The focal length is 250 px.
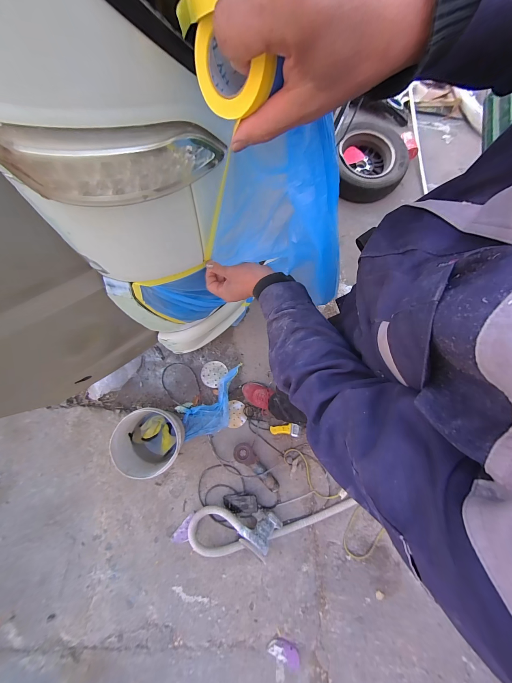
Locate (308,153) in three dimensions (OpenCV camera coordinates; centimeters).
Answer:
(5.0, -18.1, 24.3)

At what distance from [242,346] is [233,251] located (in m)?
1.01

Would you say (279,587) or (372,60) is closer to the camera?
(372,60)

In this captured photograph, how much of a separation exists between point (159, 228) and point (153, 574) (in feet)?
4.69

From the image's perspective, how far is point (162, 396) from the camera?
1.31 m

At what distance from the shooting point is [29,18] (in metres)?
0.16

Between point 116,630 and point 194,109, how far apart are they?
1.73 metres

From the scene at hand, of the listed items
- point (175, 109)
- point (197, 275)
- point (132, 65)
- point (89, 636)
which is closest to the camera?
point (132, 65)

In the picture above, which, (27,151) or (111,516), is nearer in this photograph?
(27,151)

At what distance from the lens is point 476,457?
0.413ft

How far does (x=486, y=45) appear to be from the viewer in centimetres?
18.8

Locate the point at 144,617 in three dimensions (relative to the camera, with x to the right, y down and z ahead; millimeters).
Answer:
(-472, 1168, 1069)

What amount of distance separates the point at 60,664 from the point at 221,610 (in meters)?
0.64

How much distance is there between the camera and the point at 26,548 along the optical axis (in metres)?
1.10

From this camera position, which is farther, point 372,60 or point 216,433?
point 216,433

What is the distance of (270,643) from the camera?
108.6 cm

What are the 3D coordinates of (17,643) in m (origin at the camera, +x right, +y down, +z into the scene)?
(-0.954, 1.205, 1.008)

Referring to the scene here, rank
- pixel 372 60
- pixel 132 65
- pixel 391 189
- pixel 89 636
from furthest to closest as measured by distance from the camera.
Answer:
pixel 391 189, pixel 89 636, pixel 132 65, pixel 372 60

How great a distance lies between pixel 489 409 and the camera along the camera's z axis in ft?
0.45

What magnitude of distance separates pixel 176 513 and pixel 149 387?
604mm

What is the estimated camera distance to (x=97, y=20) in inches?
6.71

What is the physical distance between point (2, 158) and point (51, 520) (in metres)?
1.51

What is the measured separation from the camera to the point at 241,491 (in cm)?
119.8
